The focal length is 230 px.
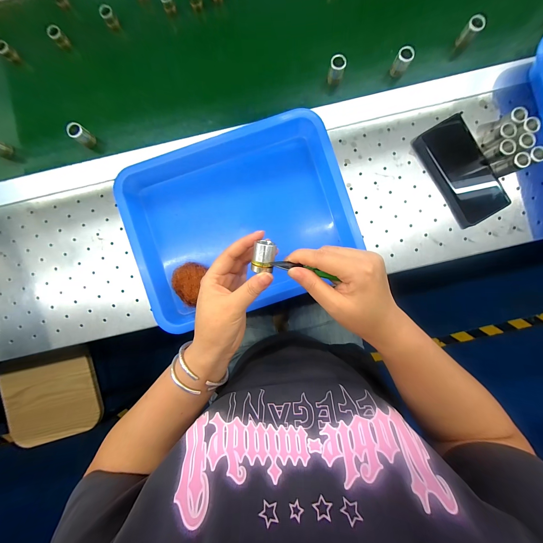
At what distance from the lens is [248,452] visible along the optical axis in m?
0.201

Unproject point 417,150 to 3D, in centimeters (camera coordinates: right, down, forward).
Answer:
(23.2, -19.2, 36.4)

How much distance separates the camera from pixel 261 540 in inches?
6.10

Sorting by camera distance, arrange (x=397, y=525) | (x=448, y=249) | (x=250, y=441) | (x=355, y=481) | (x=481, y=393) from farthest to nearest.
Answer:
(x=448, y=249) → (x=481, y=393) → (x=250, y=441) → (x=355, y=481) → (x=397, y=525)

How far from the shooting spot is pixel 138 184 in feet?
1.124

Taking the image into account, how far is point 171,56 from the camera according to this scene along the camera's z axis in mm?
381

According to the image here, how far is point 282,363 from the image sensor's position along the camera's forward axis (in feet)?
1.141

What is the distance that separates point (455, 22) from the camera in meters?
0.380

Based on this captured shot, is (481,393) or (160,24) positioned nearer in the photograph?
(481,393)

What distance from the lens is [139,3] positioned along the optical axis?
1.261 ft

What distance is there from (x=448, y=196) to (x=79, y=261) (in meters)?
0.599

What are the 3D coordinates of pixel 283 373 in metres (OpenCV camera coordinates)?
(0.017, 0.138, 0.309)

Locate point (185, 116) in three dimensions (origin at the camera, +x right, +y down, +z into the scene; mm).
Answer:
(-140, -254, 375)

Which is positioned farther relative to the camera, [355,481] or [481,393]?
[481,393]

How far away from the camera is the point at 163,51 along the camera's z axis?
0.382 meters

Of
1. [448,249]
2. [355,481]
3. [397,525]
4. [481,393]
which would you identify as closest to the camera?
[397,525]

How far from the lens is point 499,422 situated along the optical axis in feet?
0.822

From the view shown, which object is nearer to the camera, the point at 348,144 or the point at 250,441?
the point at 250,441

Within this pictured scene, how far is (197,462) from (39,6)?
28.11 inches

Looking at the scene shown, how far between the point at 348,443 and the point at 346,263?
164 mm

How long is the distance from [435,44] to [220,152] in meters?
0.397

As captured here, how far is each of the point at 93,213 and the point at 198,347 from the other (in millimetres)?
301

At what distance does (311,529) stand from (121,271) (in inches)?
15.31
